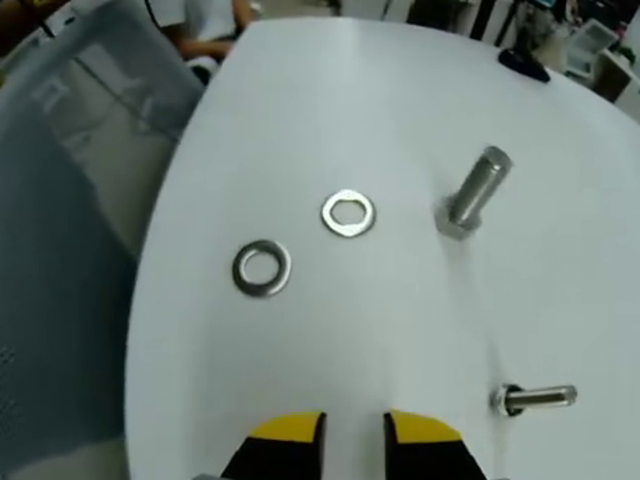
how wide the small washer at <348, 230> is?
Answer: 3.5 centimeters
